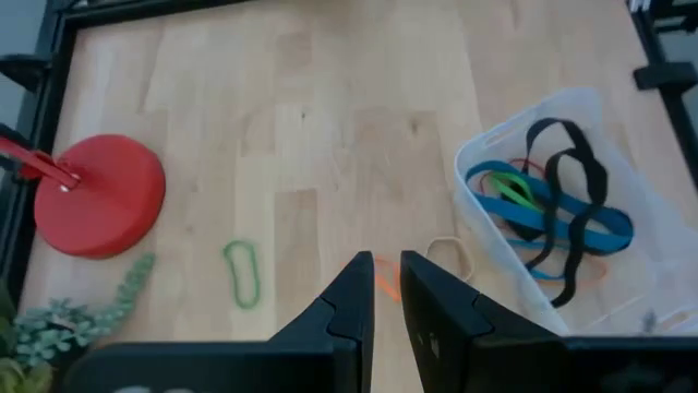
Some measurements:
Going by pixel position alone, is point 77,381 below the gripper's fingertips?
yes
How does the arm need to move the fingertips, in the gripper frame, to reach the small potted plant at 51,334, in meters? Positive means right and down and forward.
[-0.287, 0.170, 0.162]
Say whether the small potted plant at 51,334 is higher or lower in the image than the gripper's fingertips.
lower
